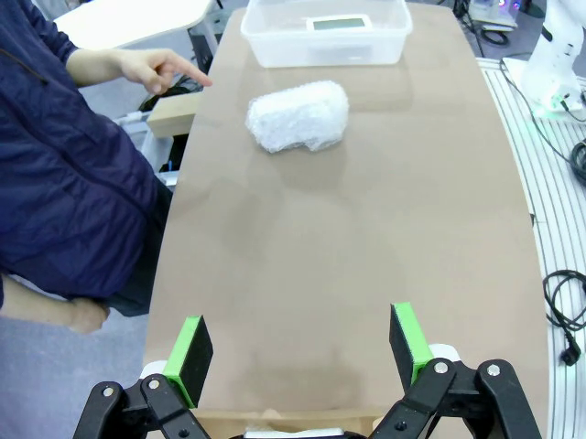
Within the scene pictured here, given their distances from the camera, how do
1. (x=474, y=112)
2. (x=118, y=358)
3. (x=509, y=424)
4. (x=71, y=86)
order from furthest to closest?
(x=118, y=358), (x=474, y=112), (x=71, y=86), (x=509, y=424)

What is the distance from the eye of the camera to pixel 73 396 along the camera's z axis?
1.332 metres

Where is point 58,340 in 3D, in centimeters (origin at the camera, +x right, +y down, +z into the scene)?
(-137.1, 66.9, 148.4)

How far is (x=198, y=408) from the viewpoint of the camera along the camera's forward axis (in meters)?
0.395

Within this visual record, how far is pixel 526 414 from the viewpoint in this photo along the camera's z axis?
6.4 cm

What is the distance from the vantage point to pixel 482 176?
48.7 cm

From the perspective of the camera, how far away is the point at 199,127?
59.8cm

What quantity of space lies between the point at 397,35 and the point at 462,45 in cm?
24.3

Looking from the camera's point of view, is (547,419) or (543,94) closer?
(547,419)

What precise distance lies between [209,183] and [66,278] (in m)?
0.326

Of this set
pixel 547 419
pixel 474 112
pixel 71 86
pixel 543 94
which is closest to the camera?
pixel 547 419

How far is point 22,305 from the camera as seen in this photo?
0.447 m

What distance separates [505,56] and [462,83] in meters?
1.909

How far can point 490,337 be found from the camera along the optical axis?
386mm

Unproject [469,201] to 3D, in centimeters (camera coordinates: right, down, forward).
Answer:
(27.2, -3.6, 47.3)

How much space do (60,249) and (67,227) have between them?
1.80 inches

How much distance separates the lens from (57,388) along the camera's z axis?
135.4 cm

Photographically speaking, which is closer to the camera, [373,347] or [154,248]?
[373,347]

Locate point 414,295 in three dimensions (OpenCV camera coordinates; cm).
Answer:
(16.1, 9.7, 42.7)

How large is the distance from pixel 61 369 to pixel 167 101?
5.318ft

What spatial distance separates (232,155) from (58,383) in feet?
5.848

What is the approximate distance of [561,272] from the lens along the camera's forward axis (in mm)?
514
